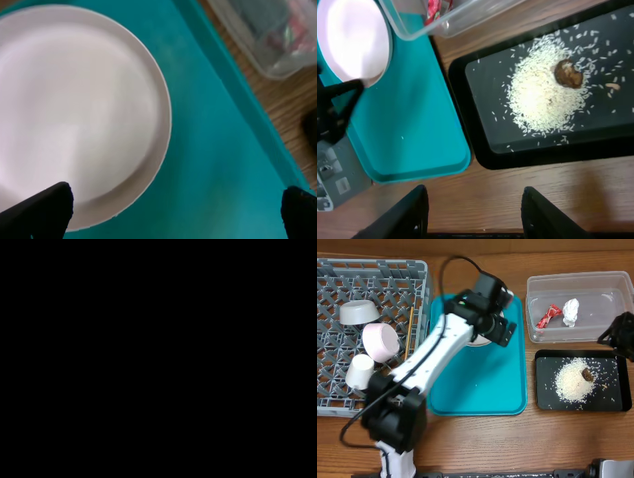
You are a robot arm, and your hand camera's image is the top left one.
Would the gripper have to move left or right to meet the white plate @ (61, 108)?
left
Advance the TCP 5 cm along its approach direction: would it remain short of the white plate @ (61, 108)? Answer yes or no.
yes
